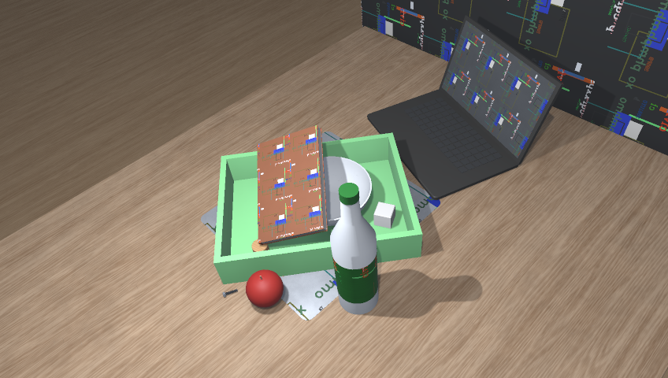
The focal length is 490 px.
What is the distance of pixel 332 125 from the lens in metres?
1.293

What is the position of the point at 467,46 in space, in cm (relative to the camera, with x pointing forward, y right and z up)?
(122.0, 33.1, 35.3)

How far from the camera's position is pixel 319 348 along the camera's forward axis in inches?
34.49

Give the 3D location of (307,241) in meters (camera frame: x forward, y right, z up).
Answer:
(1.037, -0.056, -0.110)

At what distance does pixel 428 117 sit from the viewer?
1.261 metres

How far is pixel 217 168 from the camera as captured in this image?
3.998 feet

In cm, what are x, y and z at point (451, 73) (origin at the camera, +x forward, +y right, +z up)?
(128.6, 30.8, 30.2)

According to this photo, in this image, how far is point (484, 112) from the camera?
119.8 cm

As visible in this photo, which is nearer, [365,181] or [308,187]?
[308,187]

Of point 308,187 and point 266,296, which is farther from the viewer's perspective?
point 308,187

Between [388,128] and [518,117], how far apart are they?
31.0cm

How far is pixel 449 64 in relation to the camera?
1290 mm

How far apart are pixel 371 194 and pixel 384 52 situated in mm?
590

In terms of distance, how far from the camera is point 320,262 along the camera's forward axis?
3.170 ft

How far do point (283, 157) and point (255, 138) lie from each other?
0.917ft

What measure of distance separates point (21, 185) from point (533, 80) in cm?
211.2

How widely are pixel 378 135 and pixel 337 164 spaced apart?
11.8 centimetres

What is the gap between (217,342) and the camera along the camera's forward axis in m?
0.901

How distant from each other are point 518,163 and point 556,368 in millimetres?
473

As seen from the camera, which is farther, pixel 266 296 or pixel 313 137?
pixel 313 137

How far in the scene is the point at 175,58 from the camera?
2.761m
